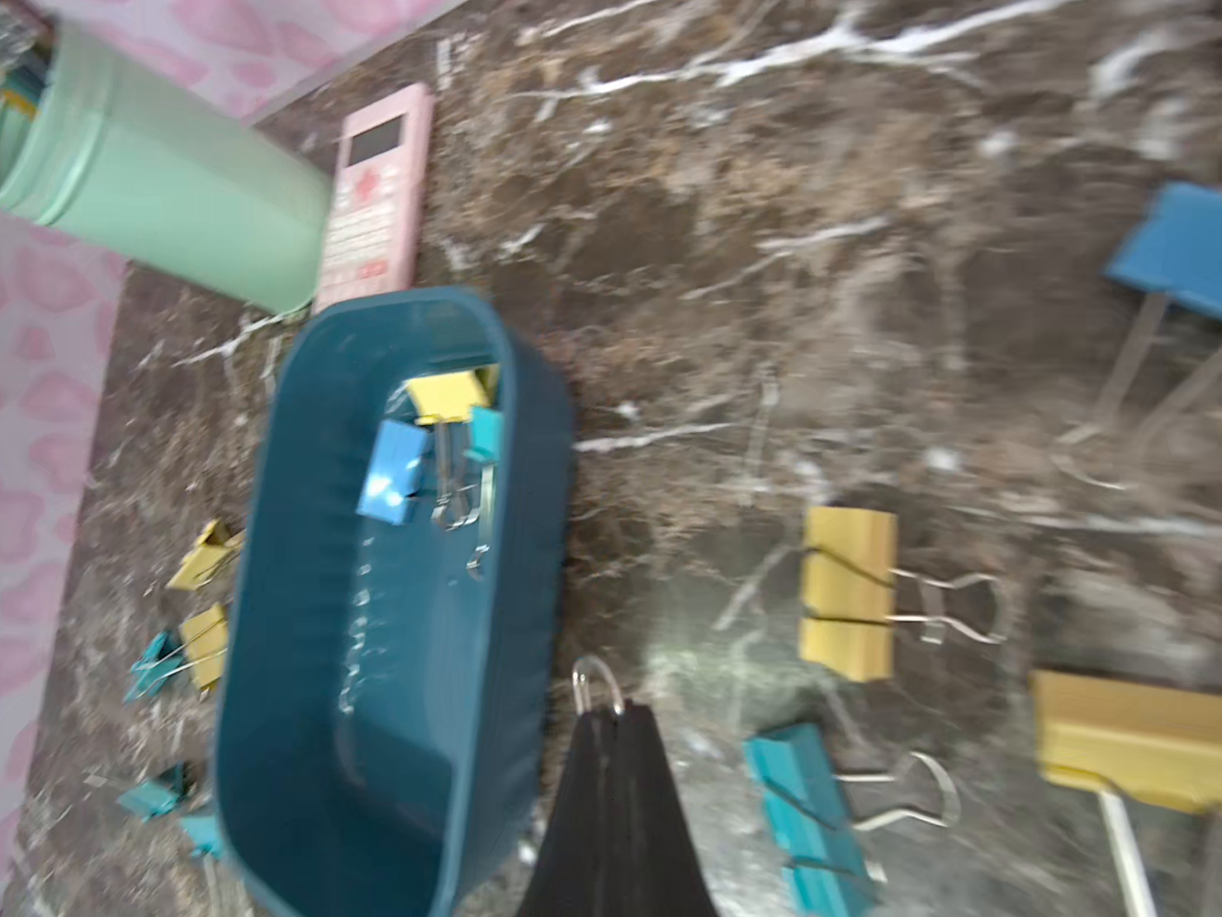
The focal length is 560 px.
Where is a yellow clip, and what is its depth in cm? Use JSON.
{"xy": [216, 544], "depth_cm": 40.6}
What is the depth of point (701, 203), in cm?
25.4
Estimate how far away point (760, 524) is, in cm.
21.8
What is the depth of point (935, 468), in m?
0.191
